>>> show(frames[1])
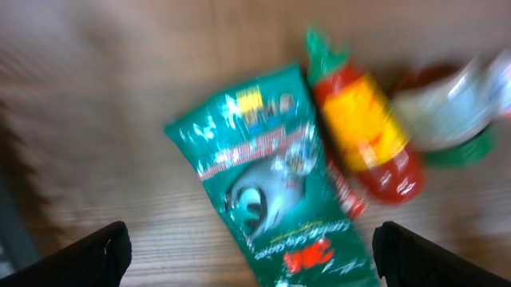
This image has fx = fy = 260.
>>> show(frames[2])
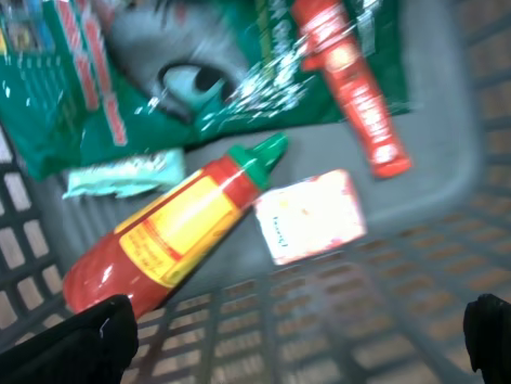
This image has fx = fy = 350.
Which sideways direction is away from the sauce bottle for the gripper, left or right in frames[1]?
Left
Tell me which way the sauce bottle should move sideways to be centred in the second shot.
Right
